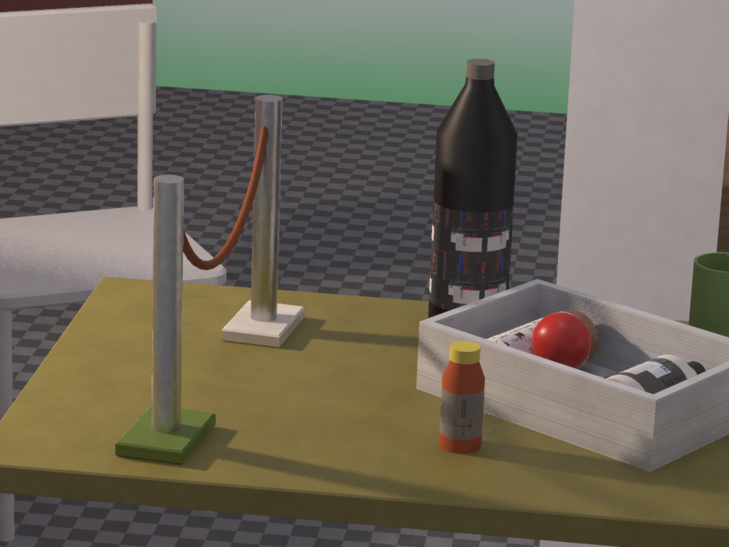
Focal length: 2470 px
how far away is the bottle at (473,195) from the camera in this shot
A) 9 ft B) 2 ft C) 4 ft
A)
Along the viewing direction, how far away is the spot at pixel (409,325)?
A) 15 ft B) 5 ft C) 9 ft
C)
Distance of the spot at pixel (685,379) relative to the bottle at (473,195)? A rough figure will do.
1 ft
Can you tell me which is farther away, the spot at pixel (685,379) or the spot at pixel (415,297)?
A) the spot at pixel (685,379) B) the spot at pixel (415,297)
B)
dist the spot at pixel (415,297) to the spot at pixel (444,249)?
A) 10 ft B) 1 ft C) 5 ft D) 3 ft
A)
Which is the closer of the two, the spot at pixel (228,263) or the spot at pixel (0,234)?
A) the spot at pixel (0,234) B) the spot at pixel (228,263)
A)
